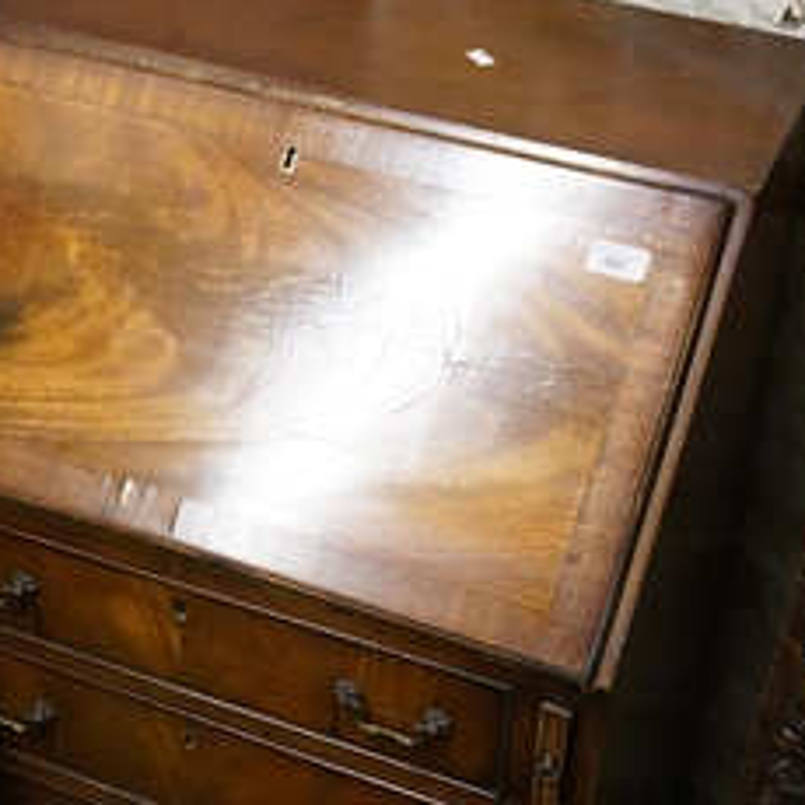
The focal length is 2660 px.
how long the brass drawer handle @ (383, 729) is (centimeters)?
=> around 9.1 cm
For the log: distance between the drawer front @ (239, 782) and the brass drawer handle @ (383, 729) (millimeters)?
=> around 200 mm
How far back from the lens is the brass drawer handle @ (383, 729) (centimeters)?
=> around 221.9 cm
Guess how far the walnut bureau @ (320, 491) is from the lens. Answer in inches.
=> around 84.9 in
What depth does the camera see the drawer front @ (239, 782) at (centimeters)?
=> around 236.2 cm
